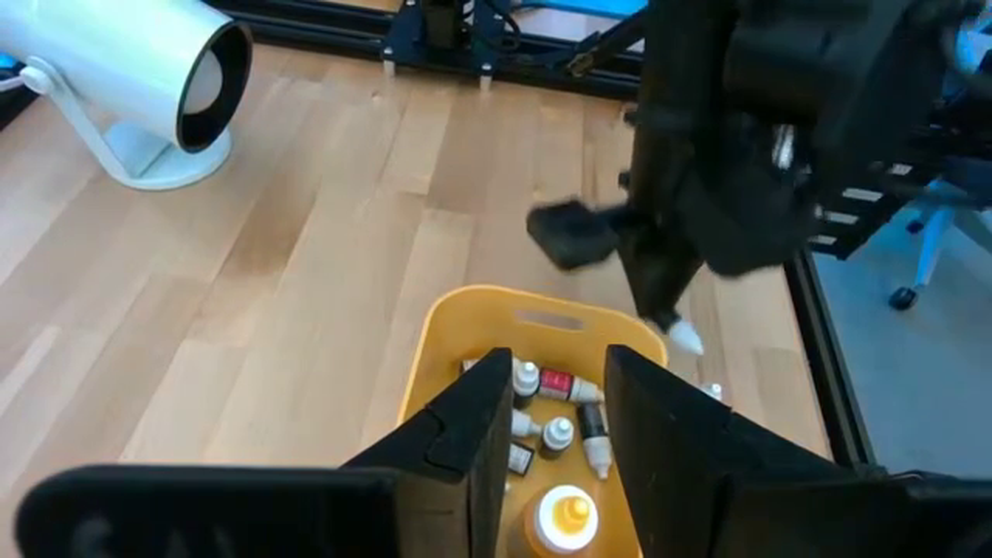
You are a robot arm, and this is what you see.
How far left or right of the fingertips is the red label at (555,380) (mm)? Return JSON. Positive means right. -> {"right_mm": 27}
How far left or right of the fingertips is the orange tray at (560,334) (mm)? Return JSON. Positive means right. -> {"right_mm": 29}
How far is the orange tray in front of your fingers, counting only the gripper's forward direction (mm)? Return JSON. -> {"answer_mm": 211}
From the fingertips, how far forward (along the gripper axis) is the red label at (555,380) (mm)? Return JSON. -> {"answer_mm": 206}
